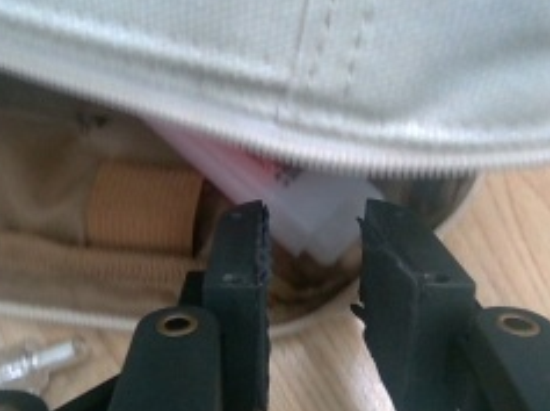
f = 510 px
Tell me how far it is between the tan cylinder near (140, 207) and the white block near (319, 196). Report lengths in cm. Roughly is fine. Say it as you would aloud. four centimetres
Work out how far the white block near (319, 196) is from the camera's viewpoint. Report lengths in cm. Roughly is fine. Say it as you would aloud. ten centimetres
